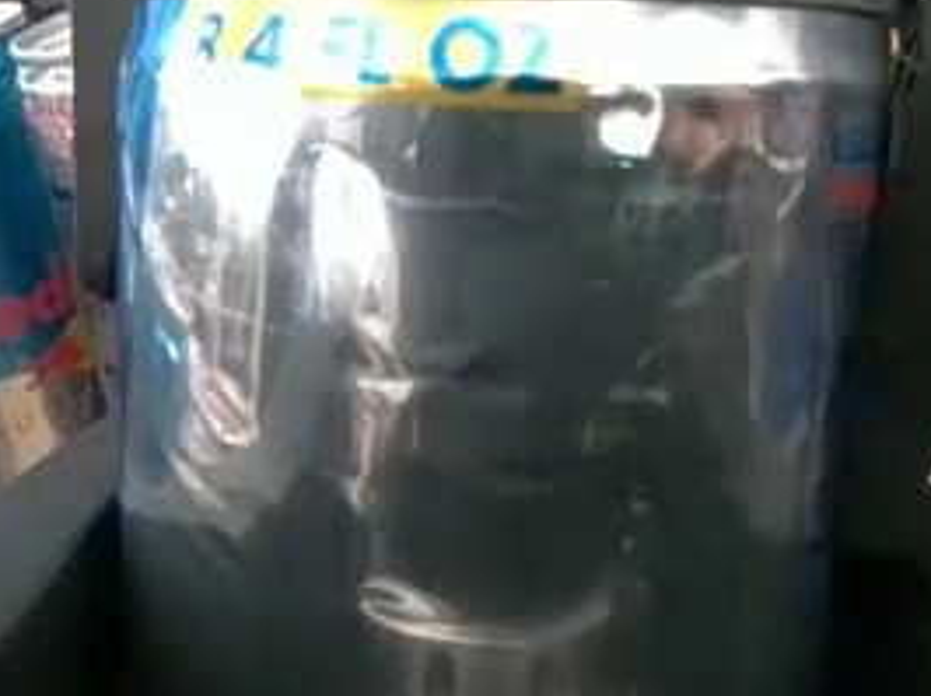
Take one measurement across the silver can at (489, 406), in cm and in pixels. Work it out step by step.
Physical size ≈ 4.6 cm
Edges: (118, 400), (828, 413)
Size in the image = √((828 - 118)² + (413 - 400)²) = 710 px
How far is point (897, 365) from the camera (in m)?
0.071
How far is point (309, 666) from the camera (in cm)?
6.8
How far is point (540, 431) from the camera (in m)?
0.064
